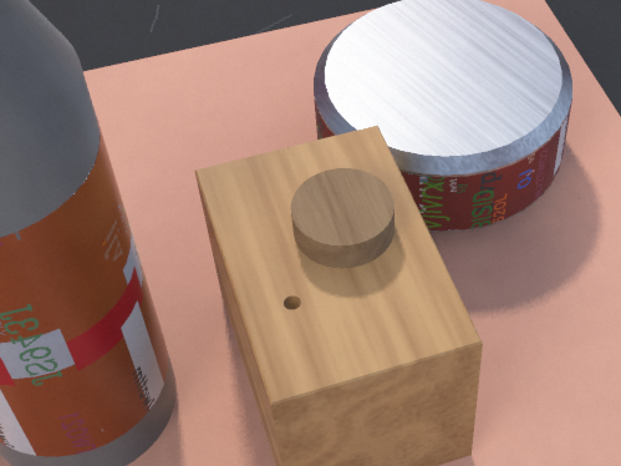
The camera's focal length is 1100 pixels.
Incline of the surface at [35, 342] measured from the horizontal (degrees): 90
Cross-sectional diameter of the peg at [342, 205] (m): 0.027
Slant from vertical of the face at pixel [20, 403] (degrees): 0
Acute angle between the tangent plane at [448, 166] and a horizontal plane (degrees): 45
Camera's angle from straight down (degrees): 41
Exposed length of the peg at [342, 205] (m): 0.009
